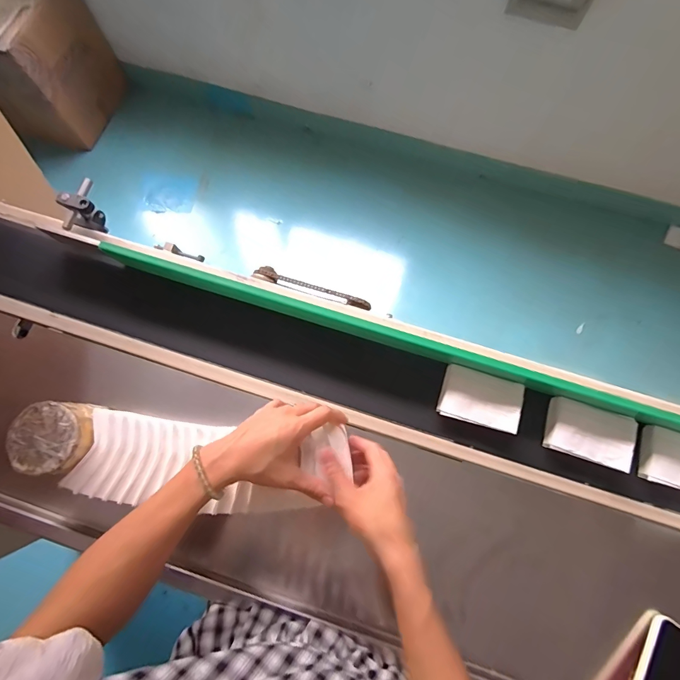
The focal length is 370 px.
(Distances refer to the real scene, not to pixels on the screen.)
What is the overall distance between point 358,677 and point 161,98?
193.9 cm

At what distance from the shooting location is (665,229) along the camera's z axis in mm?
1672

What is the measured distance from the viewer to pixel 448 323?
7.262 ft

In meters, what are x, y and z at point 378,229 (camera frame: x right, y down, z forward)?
(0.222, -0.631, 2.133)

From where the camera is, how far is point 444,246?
2.039 meters

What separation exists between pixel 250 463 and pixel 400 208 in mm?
1882

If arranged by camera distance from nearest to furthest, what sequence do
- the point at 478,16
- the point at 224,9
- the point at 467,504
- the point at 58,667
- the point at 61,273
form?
1. the point at 58,667
2. the point at 467,504
3. the point at 61,273
4. the point at 478,16
5. the point at 224,9

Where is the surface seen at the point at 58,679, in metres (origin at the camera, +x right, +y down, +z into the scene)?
(-0.185, 0.223, 0.245)

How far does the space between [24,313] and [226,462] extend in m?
0.442

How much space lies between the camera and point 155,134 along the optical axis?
62.81 inches

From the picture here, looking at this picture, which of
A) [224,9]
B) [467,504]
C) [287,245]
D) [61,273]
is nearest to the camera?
[467,504]

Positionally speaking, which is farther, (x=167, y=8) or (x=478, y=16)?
(x=167, y=8)

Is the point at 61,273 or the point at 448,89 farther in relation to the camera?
the point at 448,89

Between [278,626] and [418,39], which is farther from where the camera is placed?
[418,39]

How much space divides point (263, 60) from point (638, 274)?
6.516 feet

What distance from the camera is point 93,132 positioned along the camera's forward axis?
1751 mm

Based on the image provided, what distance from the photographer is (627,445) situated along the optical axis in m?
0.493

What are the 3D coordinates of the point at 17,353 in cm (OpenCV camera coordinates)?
(-62.3, 2.6, 71.8)

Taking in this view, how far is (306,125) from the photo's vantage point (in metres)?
1.772

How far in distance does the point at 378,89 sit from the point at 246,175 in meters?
0.722

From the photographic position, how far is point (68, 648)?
26.4cm

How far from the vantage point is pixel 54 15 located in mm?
1347

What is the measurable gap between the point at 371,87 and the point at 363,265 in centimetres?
91.9
